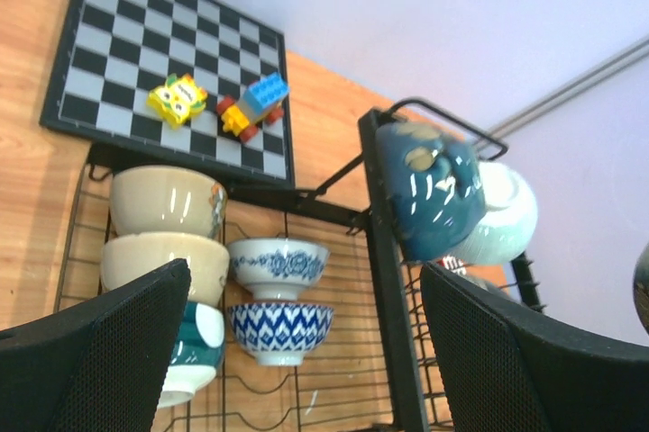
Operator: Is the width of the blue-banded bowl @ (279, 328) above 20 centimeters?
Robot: No
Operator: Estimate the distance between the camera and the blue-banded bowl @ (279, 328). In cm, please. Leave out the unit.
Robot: 36.6
